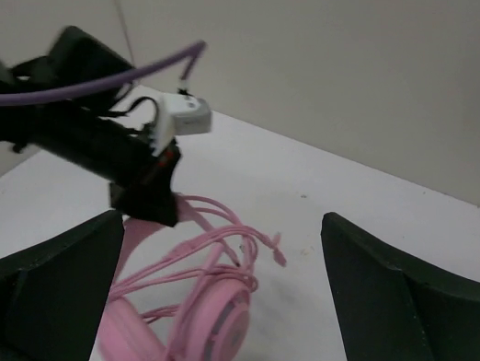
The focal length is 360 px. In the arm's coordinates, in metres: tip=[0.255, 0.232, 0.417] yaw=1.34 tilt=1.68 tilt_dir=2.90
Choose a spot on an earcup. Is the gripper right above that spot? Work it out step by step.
Earcup: at (132, 351)
Spot straight below the gripper: below the picture
Error right in the picture ≈ -0.096 m
Error up in the picture ≈ 0.025 m
Picture right, in the arm's axes = (cos(yaw), sin(yaw)) = (cos(1.34), sin(1.34)) = (0.229, 0.973)
Picture up, in the arm's axes = (-sin(yaw), cos(yaw)) = (-0.973, 0.229)
Move = error right × picture right + error up × picture up = -0.096 × (0.229, 0.973) + 0.025 × (-0.973, 0.229) = (-0.046, -0.088) m
Target = tip + move = (0.255, 0.232) + (-0.046, -0.088) = (0.209, 0.144) m
Length of the move = √((-0.046)² + (-0.088)²) = 0.099 m
Lined up (within 0.02 m)? 0.099 ≥ 0.02, so no
